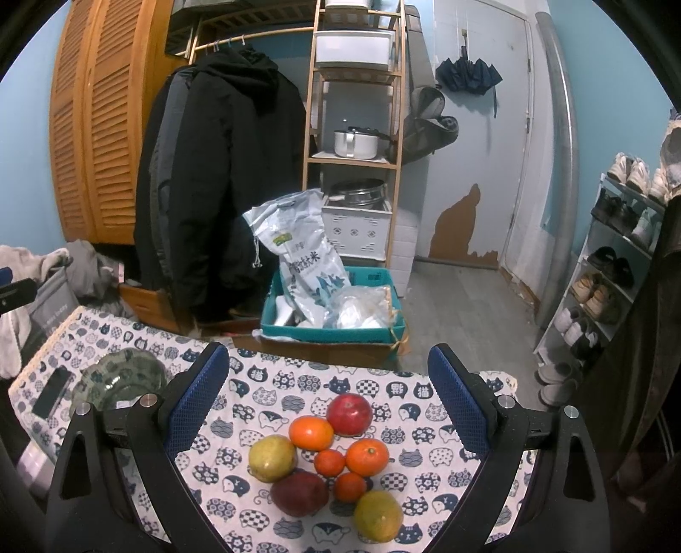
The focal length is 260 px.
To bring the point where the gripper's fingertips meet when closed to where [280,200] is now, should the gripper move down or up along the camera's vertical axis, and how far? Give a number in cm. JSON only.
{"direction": "up", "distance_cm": 22.3}

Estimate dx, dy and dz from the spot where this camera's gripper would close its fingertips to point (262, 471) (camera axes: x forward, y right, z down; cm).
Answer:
(12.9, -8.5, 21.2)

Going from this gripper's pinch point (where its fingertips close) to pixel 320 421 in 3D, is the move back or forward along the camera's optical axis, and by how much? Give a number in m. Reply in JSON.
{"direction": "forward", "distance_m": 0.206}

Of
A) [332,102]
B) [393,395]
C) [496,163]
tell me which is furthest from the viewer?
[496,163]

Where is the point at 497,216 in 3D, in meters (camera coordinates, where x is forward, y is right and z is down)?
(1.484, 1.141, -0.399)

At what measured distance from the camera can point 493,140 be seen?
1241 millimetres

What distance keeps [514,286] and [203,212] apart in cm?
180.6

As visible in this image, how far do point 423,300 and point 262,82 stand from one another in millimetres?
1231

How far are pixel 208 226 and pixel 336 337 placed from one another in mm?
431

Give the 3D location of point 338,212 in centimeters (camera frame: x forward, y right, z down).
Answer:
(78.2, 2.7, -19.0)

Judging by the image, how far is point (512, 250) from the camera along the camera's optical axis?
1511 millimetres

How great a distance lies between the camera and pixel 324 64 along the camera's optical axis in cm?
59.4

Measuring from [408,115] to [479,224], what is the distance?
112.5 centimetres

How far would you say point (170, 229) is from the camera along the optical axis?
0.596 m

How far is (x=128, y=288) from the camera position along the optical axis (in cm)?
89.7

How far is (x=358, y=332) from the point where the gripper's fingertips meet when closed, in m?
0.486

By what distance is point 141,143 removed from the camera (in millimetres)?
586

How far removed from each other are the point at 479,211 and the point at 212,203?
1578 millimetres

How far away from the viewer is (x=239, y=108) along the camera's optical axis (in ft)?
1.888

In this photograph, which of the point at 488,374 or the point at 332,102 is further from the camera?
the point at 332,102

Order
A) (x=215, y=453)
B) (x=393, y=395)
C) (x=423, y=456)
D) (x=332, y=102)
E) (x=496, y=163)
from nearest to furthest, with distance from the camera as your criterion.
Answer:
(x=215, y=453), (x=423, y=456), (x=393, y=395), (x=332, y=102), (x=496, y=163)

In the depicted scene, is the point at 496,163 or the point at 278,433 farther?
the point at 496,163

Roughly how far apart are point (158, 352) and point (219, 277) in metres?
0.347

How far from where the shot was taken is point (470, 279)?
1535 millimetres

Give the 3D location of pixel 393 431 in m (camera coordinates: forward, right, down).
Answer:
(0.373, 0.107, 0.259)

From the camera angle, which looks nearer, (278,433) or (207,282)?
(278,433)

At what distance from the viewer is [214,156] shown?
57.6cm
